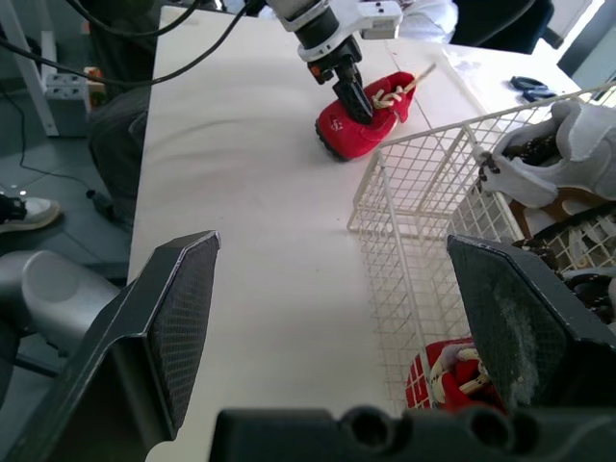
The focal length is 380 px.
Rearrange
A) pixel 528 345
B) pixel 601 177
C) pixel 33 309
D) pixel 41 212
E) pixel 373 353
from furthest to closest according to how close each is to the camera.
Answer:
1. pixel 41 212
2. pixel 33 309
3. pixel 373 353
4. pixel 601 177
5. pixel 528 345

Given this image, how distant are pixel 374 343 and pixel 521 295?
25.9 cm

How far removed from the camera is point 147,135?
1.383 ft

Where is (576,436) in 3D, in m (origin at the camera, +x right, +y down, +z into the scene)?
(0.032, 0.025, 0.044)

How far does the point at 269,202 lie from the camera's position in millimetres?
391

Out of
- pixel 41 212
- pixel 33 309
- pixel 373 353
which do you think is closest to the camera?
pixel 373 353

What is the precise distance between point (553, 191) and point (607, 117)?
47 millimetres

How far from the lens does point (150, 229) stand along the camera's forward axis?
34.4cm

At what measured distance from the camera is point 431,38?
87.0 cm

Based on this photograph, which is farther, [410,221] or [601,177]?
[410,221]

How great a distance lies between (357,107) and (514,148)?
206 mm

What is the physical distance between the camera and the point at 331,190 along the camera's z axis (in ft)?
1.37

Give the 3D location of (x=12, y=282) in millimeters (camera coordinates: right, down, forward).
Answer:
(-347, 60, 430)

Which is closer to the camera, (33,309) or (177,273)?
(177,273)

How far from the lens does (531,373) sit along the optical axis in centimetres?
6.6

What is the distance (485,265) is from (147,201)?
346 mm

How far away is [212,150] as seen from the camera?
42.5 cm

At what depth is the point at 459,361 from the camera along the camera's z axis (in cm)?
19.9

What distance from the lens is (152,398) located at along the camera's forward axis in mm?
64

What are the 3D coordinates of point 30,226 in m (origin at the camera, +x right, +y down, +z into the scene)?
(-0.959, -0.017, 1.269)

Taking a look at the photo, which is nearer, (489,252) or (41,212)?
(489,252)

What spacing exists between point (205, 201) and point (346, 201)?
14.9 cm

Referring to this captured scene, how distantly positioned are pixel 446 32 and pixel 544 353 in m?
0.98
